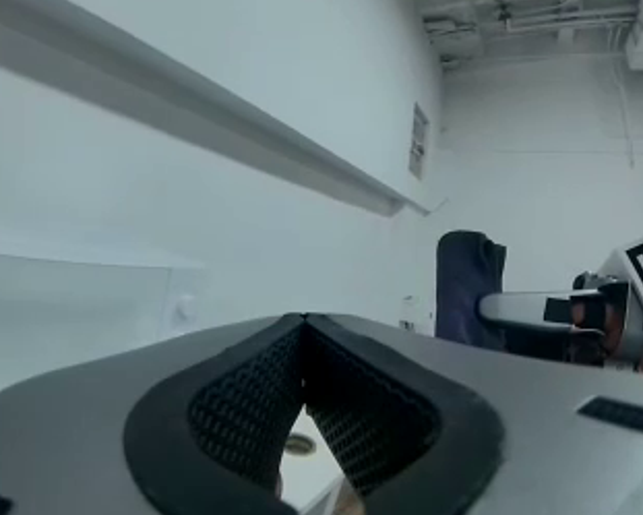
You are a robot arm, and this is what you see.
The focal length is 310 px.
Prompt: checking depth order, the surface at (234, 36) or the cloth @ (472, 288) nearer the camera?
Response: The closer one is the cloth @ (472, 288).

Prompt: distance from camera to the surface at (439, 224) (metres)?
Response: Roughly 2.87 m from the viewpoint.

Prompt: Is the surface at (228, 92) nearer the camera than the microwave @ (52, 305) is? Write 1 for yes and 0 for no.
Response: 0

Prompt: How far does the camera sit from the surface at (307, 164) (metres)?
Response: That's 1.45 m.

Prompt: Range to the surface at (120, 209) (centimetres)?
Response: Maybe 78 cm.

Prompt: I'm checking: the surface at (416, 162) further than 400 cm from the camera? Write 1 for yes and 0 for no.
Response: 0

